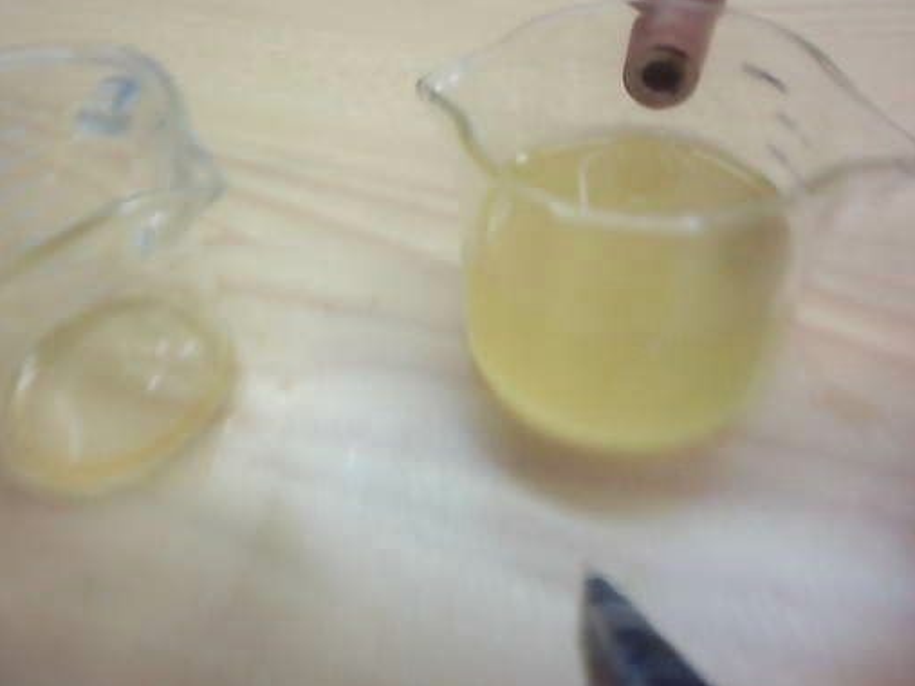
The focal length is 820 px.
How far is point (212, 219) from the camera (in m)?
0.204
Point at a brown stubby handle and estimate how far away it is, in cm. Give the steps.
Pixel: (677, 18)
Endpoints: (630, 2), (713, 32)
Size in pixels = sqrt((713 - 630)^2 + (32 - 2)^2) = 88 px
Physical size: about 1.8 cm
Depth = focal length * physical size / size in pixels = 820 * 1.8 / 88 = 16.8 cm
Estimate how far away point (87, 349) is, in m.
0.176
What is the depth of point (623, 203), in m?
0.190
